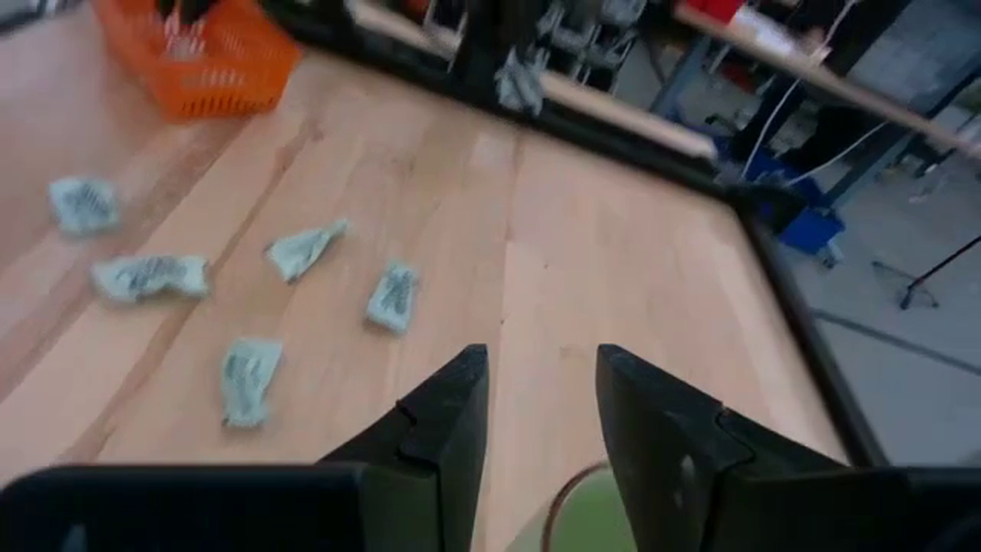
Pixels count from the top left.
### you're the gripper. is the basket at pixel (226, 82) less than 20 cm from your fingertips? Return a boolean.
false

